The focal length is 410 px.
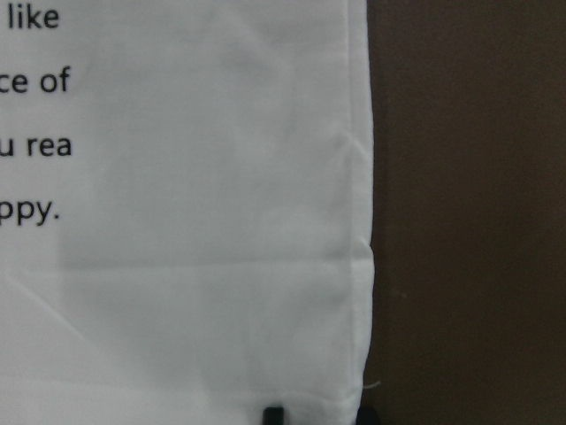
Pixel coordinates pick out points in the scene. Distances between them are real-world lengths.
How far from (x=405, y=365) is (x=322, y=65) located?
10.8cm

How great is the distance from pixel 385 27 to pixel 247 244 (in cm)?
8.9

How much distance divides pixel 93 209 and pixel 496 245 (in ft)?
0.466

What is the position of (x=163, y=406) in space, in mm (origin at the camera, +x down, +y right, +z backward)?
(70, -43, -146)

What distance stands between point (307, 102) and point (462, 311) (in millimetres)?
91

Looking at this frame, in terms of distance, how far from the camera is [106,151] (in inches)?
5.66

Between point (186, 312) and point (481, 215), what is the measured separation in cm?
10.9

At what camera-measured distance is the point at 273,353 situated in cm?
14.4

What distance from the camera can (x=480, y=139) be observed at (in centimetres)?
14.1

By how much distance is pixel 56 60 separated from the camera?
143mm

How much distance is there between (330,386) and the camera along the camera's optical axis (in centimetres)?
14.4

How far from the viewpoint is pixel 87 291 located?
146 mm

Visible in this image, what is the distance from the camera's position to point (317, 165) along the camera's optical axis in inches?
5.56

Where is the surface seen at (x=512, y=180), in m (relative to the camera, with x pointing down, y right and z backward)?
(-0.011, 0.079, -0.141)

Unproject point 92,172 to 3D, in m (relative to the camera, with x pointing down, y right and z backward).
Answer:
(-0.014, -0.068, -0.144)

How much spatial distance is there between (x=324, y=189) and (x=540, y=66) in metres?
0.085

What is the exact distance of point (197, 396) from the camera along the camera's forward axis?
14.6 cm

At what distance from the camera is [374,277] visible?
14.4 cm
